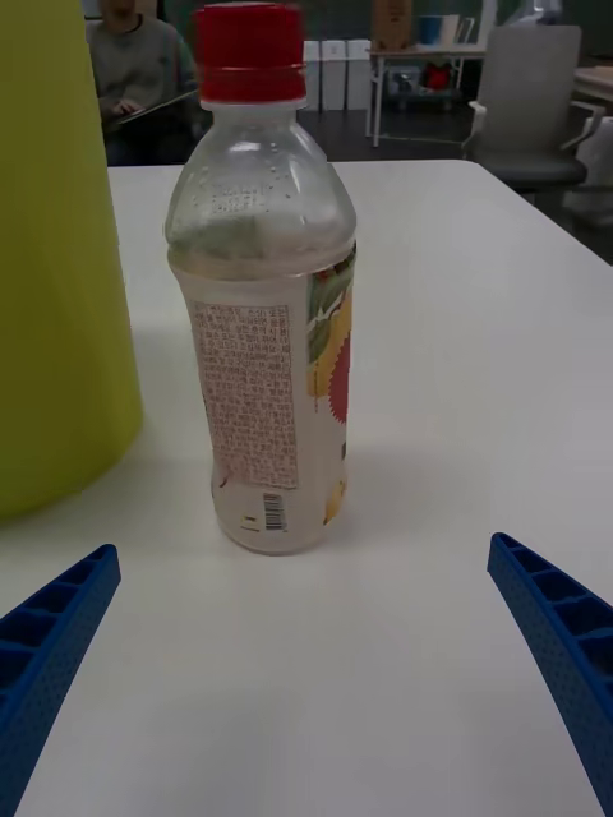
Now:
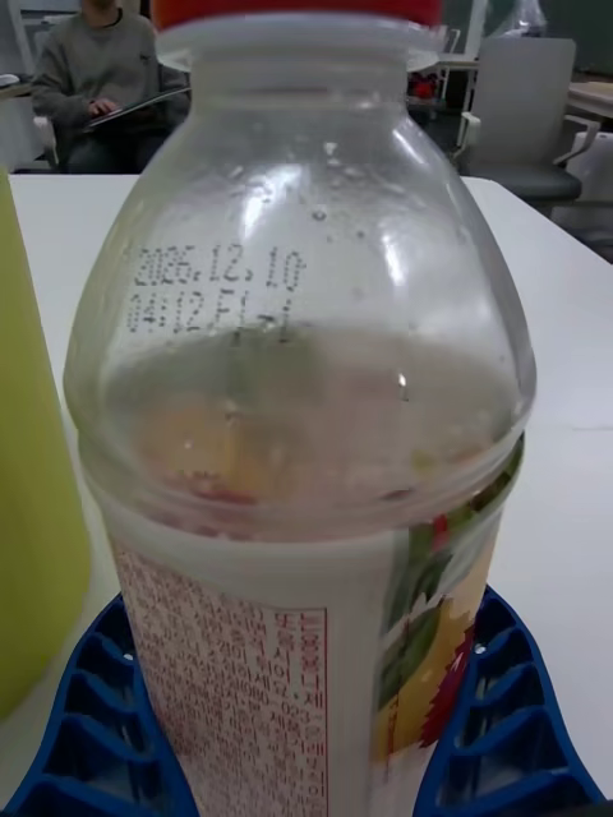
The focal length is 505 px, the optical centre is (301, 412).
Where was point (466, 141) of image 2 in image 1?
[474, 129]
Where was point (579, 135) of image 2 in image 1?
[587, 121]
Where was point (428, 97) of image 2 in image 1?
[442, 88]
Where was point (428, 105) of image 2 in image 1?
[442, 96]
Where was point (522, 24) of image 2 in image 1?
[537, 10]
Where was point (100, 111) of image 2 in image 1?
[124, 111]
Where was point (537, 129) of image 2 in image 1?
[543, 116]
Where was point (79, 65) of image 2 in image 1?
[104, 69]
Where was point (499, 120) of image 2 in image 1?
[506, 108]
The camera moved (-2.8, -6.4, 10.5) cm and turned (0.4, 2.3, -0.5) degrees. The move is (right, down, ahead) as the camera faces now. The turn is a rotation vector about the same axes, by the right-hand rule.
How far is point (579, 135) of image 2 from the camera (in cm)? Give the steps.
Match in image 1: (587, 121)
Lens distortion: too large to triangulate
Depth by eye ≈ 230.6 cm
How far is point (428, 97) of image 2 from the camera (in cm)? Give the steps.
Match in image 1: (442, 88)
Lens distortion: too large to triangulate
Depth by eye ≈ 482.9 cm
